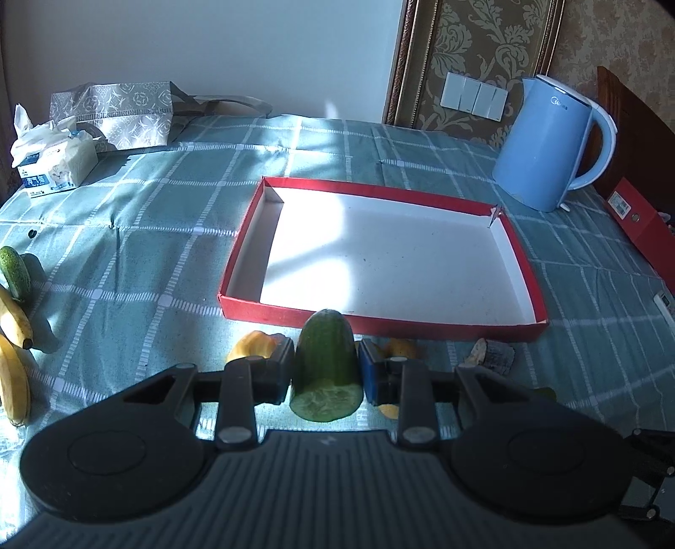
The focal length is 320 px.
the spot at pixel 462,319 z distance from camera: 11.4 in
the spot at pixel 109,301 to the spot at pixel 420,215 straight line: 14.8 in
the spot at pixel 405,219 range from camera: 15.1 in
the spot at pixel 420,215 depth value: 15.3 in
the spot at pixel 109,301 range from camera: 10.2 in
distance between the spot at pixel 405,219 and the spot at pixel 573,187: 14.5 in
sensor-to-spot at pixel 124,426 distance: 2.1 in
